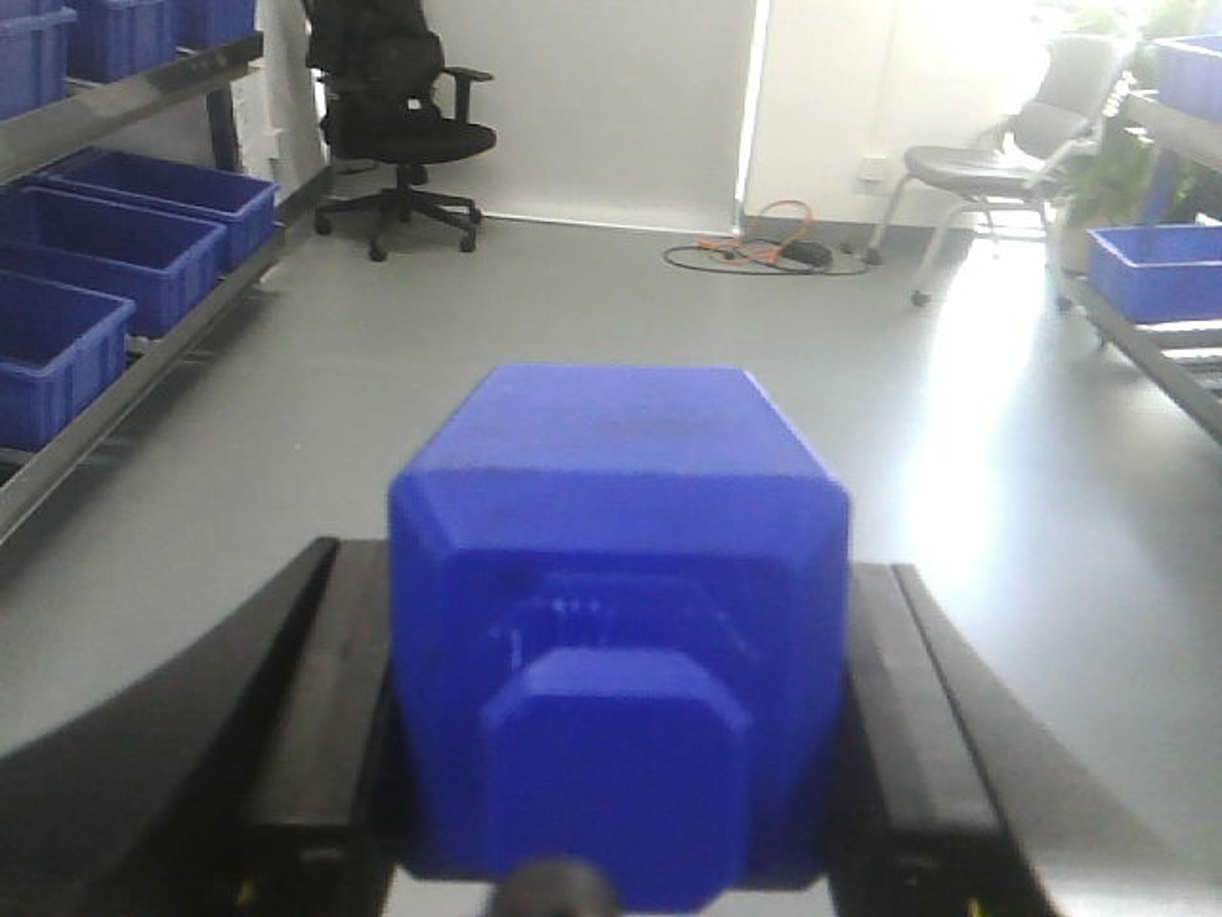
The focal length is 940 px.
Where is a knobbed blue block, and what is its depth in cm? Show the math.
Pixel: (621, 535)
Edges: (394, 636), (842, 641)
Span in the image = √((842 - 394)² + (641 - 636)²) = 448 px
Actual span ≈ 4.0 cm
Distance = focal length · actual span / span in the image = 940 · 4.0 / 448 = 8.4 cm
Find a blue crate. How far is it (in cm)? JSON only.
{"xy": [62, 333], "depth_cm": 178.6}
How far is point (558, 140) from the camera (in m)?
3.47
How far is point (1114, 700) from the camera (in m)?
1.52
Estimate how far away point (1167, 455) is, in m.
2.26
